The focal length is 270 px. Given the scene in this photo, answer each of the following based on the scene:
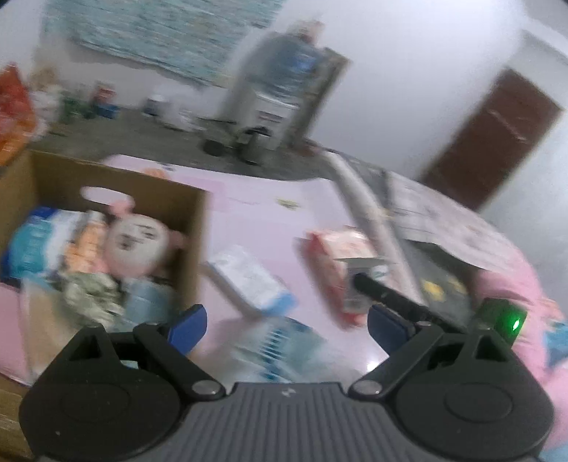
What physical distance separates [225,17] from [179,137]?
76.4 cm

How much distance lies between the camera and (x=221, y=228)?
47.6cm

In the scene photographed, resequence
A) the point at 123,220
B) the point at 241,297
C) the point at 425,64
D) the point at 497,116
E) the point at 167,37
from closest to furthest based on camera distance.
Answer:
the point at 123,220 < the point at 241,297 < the point at 167,37 < the point at 425,64 < the point at 497,116

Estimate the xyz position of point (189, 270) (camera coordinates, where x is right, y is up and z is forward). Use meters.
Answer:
(-0.100, -0.041, 0.274)

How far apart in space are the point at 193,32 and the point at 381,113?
60.64 inches

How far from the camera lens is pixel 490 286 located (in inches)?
24.63

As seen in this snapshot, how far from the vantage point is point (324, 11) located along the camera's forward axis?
127.9cm

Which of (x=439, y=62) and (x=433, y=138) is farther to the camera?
(x=433, y=138)

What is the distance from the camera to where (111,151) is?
1084 mm

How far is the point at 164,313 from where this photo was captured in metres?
0.279

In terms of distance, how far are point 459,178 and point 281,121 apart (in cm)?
199.4

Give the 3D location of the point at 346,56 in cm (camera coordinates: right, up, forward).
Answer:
(41.3, 119.4, 155.5)

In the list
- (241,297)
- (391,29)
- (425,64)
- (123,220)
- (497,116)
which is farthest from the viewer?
(497,116)

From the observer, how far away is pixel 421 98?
1.975 m

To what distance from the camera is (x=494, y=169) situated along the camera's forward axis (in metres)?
2.070

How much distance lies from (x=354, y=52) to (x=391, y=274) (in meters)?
1.678

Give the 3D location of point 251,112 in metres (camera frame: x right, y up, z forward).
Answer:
(-0.190, 0.697, 1.502)

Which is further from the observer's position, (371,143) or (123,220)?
(371,143)

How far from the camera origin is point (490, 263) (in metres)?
0.744

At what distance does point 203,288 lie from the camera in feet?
1.242

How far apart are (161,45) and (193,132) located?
1.924 ft

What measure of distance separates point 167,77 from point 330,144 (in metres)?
1.334

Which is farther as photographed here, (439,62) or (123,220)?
(439,62)
